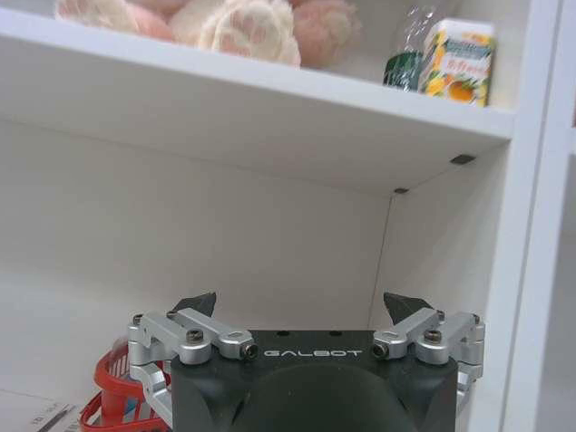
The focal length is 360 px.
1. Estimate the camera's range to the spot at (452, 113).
~221 mm
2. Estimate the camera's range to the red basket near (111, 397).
~258 mm
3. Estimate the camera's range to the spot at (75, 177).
~448 mm
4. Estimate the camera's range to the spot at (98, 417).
~307 mm
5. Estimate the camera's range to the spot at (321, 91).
~220 mm
